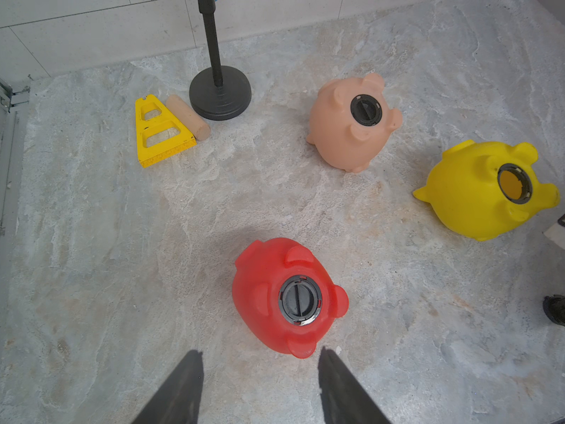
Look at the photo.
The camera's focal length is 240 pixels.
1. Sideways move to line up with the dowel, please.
Probably 4.8 inches left.
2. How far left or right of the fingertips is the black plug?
About 1.4 inches right.
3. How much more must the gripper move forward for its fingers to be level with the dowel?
The dowel is 14.2 inches ahead.
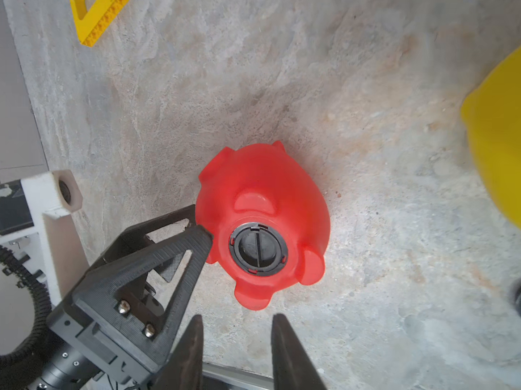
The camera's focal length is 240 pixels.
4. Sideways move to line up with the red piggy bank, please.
Probably 0.8 inches right.
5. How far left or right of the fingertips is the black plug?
About 0.5 inches right.
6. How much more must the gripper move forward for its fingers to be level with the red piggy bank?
The red piggy bank is 3.2 inches ahead.
